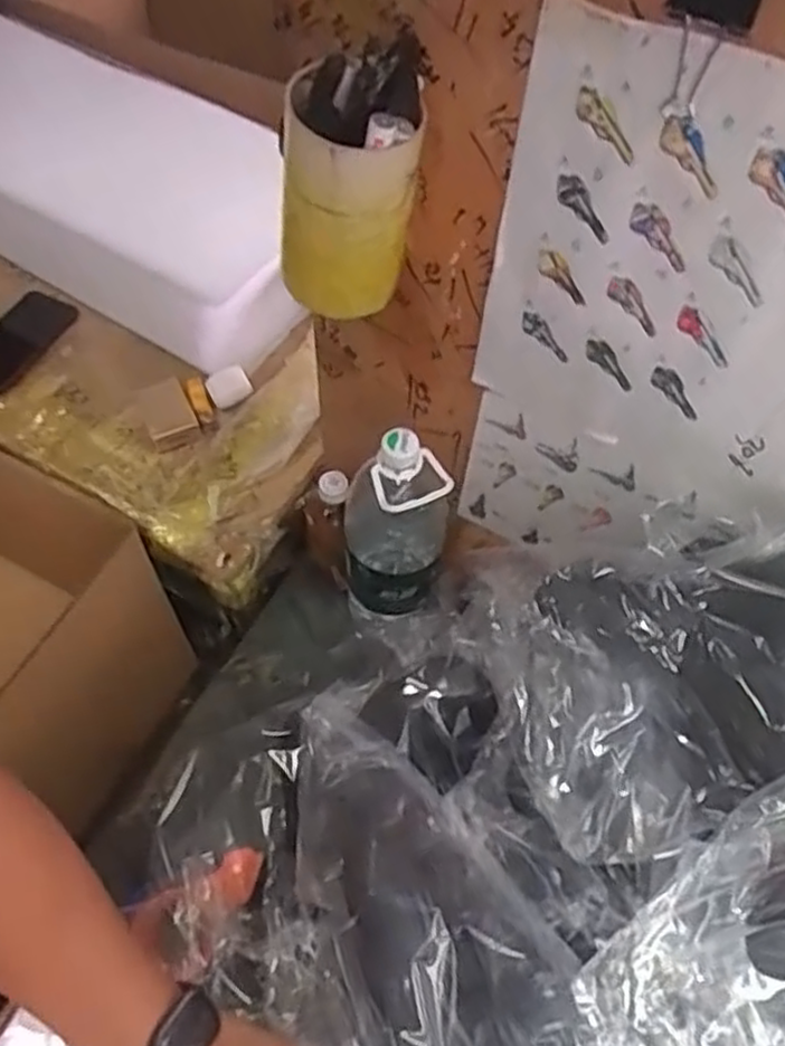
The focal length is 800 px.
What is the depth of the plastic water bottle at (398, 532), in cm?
78.7
